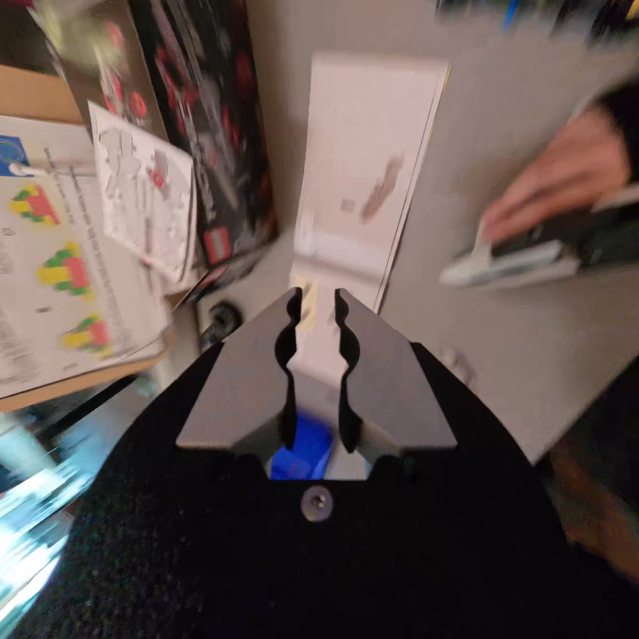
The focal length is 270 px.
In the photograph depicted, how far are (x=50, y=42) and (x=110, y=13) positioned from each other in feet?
0.240

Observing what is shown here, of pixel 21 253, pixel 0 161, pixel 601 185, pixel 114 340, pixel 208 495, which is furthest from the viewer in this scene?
pixel 114 340

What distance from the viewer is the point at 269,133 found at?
12.18 inches

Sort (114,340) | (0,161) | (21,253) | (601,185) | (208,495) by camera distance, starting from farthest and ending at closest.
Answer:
1. (114,340)
2. (21,253)
3. (0,161)
4. (601,185)
5. (208,495)

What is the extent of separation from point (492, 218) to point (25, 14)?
6.621 ft

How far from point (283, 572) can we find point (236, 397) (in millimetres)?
42

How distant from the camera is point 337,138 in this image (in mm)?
285

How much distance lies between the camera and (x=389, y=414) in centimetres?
7.1

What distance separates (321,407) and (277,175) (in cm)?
38.3

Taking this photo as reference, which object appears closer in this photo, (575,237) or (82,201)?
(575,237)

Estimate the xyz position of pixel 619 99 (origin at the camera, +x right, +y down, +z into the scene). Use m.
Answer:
(0.187, -0.137, 0.167)

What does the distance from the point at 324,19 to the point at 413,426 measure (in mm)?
348

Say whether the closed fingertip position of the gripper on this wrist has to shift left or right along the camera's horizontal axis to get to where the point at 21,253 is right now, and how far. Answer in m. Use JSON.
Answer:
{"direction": "left", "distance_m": 0.295}

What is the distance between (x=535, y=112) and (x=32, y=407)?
2.255 meters

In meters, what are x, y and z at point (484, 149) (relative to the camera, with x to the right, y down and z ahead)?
(0.152, -0.156, 0.246)

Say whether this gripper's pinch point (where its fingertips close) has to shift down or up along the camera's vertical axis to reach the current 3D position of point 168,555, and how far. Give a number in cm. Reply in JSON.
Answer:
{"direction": "down", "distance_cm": 5.3}

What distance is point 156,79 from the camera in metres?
0.190

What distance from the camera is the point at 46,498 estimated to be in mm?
3988

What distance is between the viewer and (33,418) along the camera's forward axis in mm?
1490

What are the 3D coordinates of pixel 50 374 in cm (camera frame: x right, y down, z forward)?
(-33.7, 6.9, 33.5)

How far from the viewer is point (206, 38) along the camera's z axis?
0.729 ft

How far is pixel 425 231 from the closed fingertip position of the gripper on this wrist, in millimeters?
204

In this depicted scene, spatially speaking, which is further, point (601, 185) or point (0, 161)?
point (0, 161)

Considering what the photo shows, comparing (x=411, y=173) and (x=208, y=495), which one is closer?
(x=208, y=495)

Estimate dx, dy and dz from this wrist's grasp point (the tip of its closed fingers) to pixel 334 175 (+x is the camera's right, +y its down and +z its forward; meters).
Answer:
(0.017, -0.148, 0.149)

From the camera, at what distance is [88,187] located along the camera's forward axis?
10.63 inches

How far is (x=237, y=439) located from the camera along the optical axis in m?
0.064
